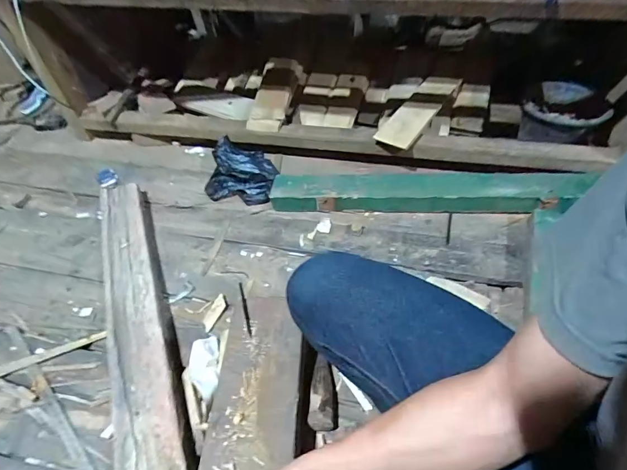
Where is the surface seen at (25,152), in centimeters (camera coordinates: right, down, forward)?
(-100.6, -28.5, 136.6)

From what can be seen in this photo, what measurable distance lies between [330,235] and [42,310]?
0.704 meters

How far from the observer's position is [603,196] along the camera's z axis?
26.1 centimetres

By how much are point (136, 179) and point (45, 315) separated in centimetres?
51.2

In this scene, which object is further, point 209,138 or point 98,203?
point 209,138

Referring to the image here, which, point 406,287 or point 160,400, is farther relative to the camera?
point 160,400

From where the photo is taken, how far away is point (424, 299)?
0.413 meters

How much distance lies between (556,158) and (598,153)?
10.9cm

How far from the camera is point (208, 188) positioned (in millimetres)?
1169

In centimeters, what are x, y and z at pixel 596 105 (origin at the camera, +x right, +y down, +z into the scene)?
(81.9, -37.0, 107.8)

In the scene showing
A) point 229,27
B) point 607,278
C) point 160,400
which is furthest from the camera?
point 229,27

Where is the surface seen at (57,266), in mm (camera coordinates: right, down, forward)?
(-652, 82, 969)

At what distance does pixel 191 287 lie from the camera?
89.1cm

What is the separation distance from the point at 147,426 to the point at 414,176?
0.876 metres

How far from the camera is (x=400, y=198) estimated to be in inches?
40.07

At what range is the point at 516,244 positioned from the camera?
3.047 ft

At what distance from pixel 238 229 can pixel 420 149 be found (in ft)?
1.905

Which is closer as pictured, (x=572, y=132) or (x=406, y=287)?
(x=406, y=287)

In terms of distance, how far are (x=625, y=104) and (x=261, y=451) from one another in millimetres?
1237

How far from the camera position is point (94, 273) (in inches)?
38.03

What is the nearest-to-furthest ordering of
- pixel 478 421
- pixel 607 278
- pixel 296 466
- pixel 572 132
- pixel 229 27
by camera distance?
pixel 607 278 < pixel 478 421 < pixel 296 466 < pixel 572 132 < pixel 229 27

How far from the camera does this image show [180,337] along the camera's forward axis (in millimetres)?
807

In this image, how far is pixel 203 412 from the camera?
0.662m
